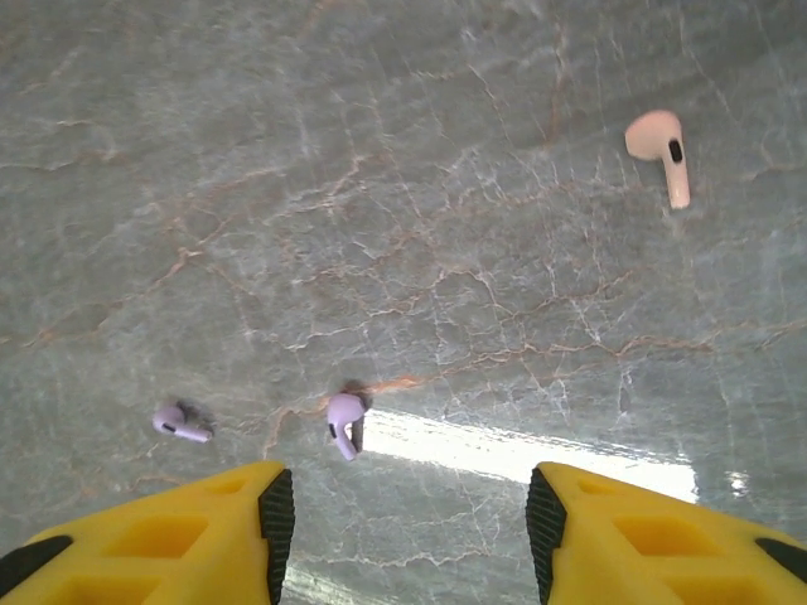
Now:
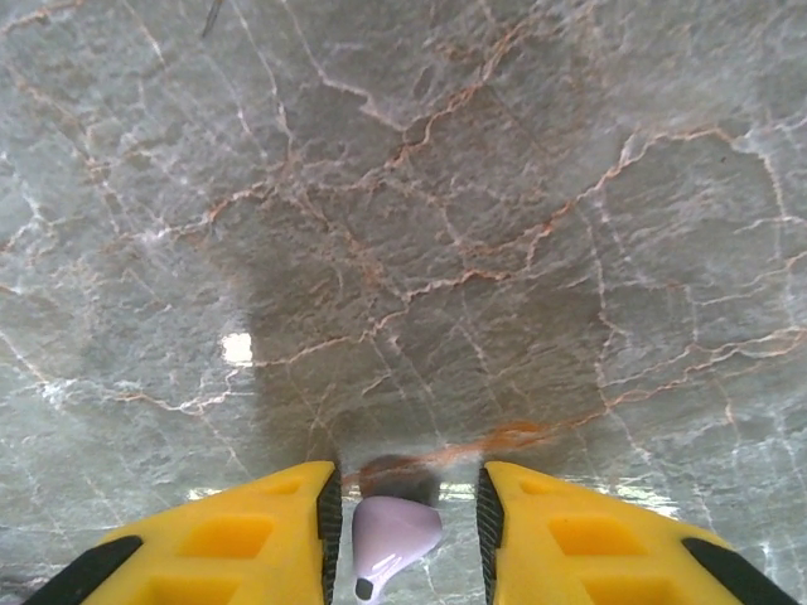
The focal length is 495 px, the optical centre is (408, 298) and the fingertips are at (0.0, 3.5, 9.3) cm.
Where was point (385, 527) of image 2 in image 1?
[346, 404]
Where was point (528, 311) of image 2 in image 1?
[411, 328]
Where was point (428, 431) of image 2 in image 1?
[374, 373]
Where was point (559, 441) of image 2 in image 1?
[423, 388]
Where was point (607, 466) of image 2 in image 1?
[443, 404]
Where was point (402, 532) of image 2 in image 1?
[355, 406]
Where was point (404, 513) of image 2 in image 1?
[356, 400]
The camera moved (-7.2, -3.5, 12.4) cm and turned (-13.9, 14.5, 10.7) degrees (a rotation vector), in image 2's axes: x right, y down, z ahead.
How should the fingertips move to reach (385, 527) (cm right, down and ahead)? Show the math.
In image 1: (346, 404)
Lens distortion: small
With the camera's turn undone = (346, 404) rotated by (13.9, -14.5, -10.7) degrees = (226, 307)
Parallax in y = 307 − 527 = -220 px
Pixels from centre = 307 − 298 = 9 px
Depth = (focal length × move down − pixels from centre × move ahead) ÷ parallax = (495 × (-3.5) − 9 × 12.4) ÷ (-220) = (-1732.5 − 111.6) ÷ (-220) = -1844.1 ÷ (-220) = 8.4 cm
Right of the camera = (x − centre x) × depth ÷ focal length = (385 − 408) × 8.4 ÷ 495 = -0.4 cm
Down from the camera = (y − centre y) × depth ÷ focal length = (527 − 298) × 8.4 ÷ 495 = 3.9 cm
From the fingertips = (right, down, depth) − fingertips = (-0.4, 3.9, 8.4) − (0.0, 3.5, 9.3) = (-0.4, 0.4, -0.9) cm
Between the fingers? yes
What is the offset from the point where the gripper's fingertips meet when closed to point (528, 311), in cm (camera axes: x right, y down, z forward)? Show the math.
In image 1: (411, 328)
Lens distortion: small
With the camera's turn undone = (411, 328) rotated by (13.9, -14.5, -10.7) degrees = (277, 217)
Parallax in x = 277 − 528 = -251 px
Pixels from centre = 277 − 408 = -131 px
Depth = (focal length × move right − pixels from centre × move ahead) ÷ parallax = (495 × (-7.2) − (-131) × 12.4) ÷ (-251) = (-3564 − (-1624.4)) ÷ (-251) = -1939.6 ÷ (-251) = 7.7 cm
Right of the camera = (x − centre x) × depth ÷ focal length = (528 − 408) × 7.7 ÷ 495 = 1.9 cm
Down from the camera = (y − centre y) × depth ÷ focal length = (311 − 298) × 7.7 ÷ 495 = 0.2 cm
From the fingertips = (right, down, depth) − fingertips = (1.9, 0.2, 7.7) − (0.0, 3.5, 9.3) = (1.9, -3.3, -1.6) cm
Between the fingers? no
